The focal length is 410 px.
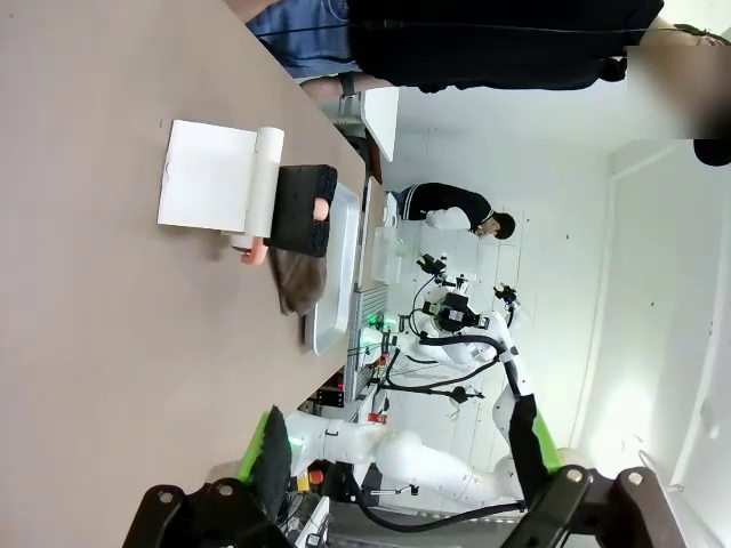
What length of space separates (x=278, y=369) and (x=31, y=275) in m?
0.510

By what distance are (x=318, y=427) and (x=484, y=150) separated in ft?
11.110

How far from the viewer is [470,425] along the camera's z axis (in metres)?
3.725

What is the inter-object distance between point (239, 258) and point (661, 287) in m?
2.867

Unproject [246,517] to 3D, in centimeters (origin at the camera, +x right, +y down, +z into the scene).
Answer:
(-3.0, 6.0, 9.0)

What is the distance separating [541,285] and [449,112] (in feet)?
5.954

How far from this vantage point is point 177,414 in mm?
411

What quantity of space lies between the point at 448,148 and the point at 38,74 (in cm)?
391.0

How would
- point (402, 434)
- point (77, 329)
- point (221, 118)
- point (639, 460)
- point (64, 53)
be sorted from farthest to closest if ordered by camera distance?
point (639, 460) > point (402, 434) > point (221, 118) > point (77, 329) > point (64, 53)

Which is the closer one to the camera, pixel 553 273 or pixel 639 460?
pixel 639 460

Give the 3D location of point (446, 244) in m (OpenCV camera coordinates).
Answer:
(0.752, -0.332, 3.818)

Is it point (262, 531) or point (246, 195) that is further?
point (246, 195)

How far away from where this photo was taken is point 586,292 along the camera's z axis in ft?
11.516

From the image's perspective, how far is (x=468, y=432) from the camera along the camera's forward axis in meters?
3.731

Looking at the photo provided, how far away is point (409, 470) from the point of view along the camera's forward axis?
919mm

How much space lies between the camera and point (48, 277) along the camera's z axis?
23.6 cm

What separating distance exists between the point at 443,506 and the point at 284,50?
14.243ft

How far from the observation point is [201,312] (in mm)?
452

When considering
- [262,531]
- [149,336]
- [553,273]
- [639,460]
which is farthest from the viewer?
[553,273]

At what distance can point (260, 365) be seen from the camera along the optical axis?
62.9 cm

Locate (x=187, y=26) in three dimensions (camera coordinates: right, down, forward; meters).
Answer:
(-0.180, -0.257, 0.337)

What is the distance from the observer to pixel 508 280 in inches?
145.33

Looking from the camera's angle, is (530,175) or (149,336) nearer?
(149,336)
